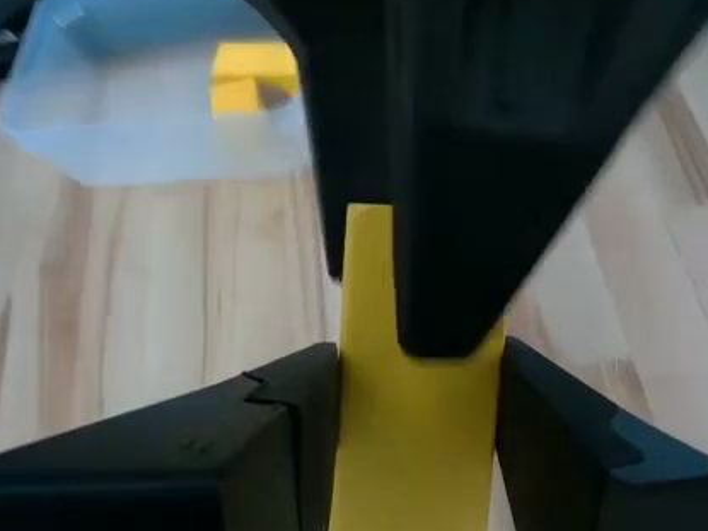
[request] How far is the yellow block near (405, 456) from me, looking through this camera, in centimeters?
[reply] 9.9 centimetres
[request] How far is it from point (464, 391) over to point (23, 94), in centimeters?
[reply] 35.4 centimetres
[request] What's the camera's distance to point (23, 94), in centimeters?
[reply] 34.0 centimetres
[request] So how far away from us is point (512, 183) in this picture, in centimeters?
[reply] 7.1 centimetres
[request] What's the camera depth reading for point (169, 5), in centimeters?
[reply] 38.7 centimetres
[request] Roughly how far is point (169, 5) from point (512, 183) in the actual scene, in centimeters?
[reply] 38.9 centimetres
